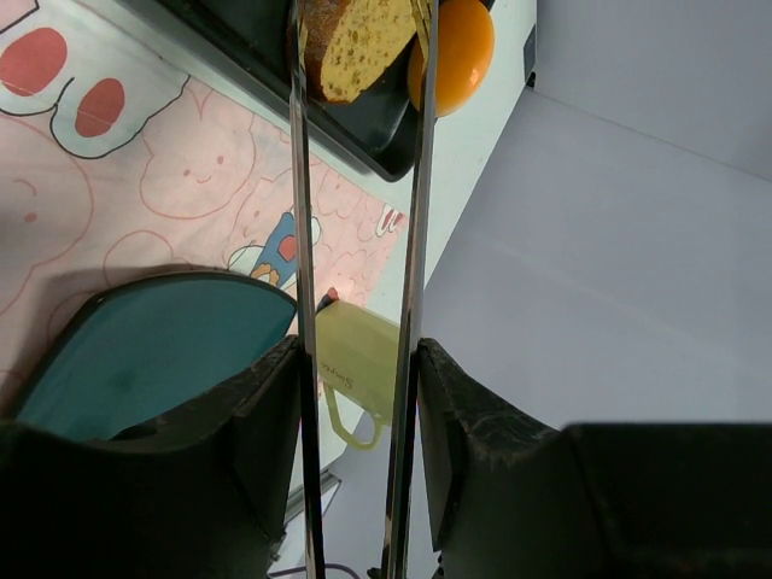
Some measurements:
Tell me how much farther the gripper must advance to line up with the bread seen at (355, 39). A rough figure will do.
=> 18 centimeters
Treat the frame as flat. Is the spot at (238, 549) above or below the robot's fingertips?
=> Below
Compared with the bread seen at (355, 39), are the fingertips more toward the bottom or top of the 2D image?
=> Bottom
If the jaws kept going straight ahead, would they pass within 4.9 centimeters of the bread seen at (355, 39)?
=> Yes
